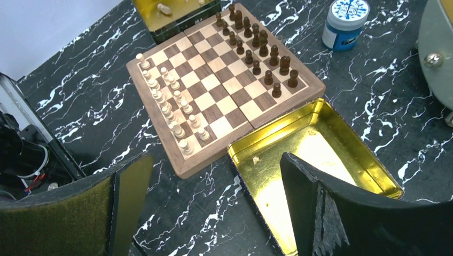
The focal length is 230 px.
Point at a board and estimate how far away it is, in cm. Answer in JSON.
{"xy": [175, 56], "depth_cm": 47.5}
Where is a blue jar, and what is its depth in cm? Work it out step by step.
Pixel: (348, 10)
Endpoints: (326, 19), (362, 29)
Size in pixels = sqrt((362 - 326)**2 + (29 - 19)**2) = 37 px
True size ~ 6.2 cm
Distance from the camera = focal length * true size / size in pixels = 230 * 6.2 / 37 = 38.5 cm
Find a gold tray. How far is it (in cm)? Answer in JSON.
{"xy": [310, 133], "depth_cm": 37.7}
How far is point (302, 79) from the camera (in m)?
0.401
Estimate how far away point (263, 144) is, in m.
0.382
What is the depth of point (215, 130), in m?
0.386
